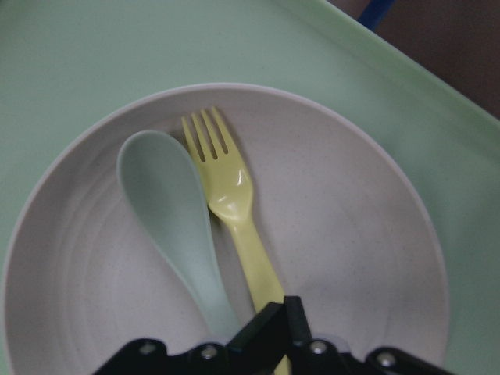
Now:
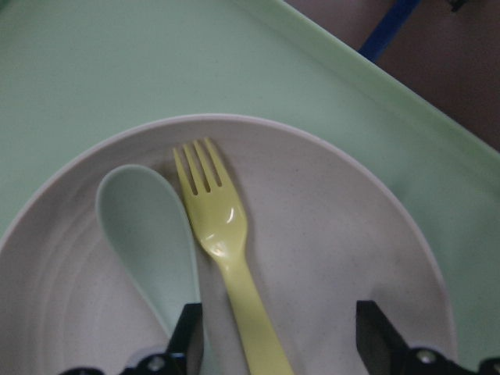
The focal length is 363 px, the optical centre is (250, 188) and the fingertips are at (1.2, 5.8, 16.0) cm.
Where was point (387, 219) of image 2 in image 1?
[384, 180]
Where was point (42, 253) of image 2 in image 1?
[62, 219]
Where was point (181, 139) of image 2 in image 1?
[189, 108]
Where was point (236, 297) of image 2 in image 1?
[245, 255]
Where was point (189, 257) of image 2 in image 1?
[203, 218]
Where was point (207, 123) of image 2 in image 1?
[213, 91]
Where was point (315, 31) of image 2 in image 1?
[315, 1]
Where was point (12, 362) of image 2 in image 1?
[40, 318]
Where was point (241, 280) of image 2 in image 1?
[249, 239]
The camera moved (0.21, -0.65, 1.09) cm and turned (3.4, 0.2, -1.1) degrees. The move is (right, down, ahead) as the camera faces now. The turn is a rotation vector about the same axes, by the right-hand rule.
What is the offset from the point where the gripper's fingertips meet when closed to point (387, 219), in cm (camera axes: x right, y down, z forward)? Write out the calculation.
In image 1: (384, 180)
Lens distortion: small
Without the rotation = (384, 180) rotated by (-3.4, -0.2, 1.1) degrees = (383, 204)
Disparity in y = 204 − 219 = -15 px
Pixels from centre = 204 − 188 = 16 px
Depth = (focal length × move down − pixels from centre × move ahead) ÷ disparity = (363 × (-0.65) − 16 × 1.09) ÷ (-15) = (-235.95 − 17.44) ÷ (-15) = -253.39 ÷ (-15) = 16.9 cm
Right of the camera = (x − centre x) × depth ÷ focal length = (387 − 250) × 16.9 ÷ 363 = 6.4 cm
Down from the camera = (y − centre y) × depth ÷ focal length = (219 − 188) × 16.9 ÷ 363 = 1.4 cm
Offset = (right, down, depth) − fingertips = (6.4, 1.4, 16.9) − (1.2, 5.8, 16.0) = (5.2, -4.4, 0.9) cm
If I closed now, would that point be between the fingertips? no
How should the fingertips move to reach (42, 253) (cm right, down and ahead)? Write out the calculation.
In image 1: (62, 219)
Lens distortion: small
Without the rotation = (62, 219) rotated by (-3.4, -0.2, 1.1) degrees = (58, 237)
Disparity in x = 58 − 42 = 16 px
Pixels from centre = 58 − 250 = -192 px
Depth = (focal length × move right − pixels from centre × move ahead) ÷ disparity = (363 × 0.21 − (-192) × 1.09) ÷ 16 = (76.23 − (-209.28)) ÷ 16 = 285.51 ÷ 16 = 17.8 cm
Right of the camera = (x − centre x) × depth ÷ focal length = (42 − 250) × 17.8 ÷ 363 = -10.2 cm
Down from the camera = (y − centre y) × depth ÷ focal length = (253 − 188) × 17.8 ÷ 363 = 3.2 cm
Offset = (right, down, depth) − fingertips = (-10.2, 3.2, 17.8) − (1.2, 5.8, 16.0) = (-11.4, -2.6, 1.8) cm
If I closed now, would that point be between the fingertips? no
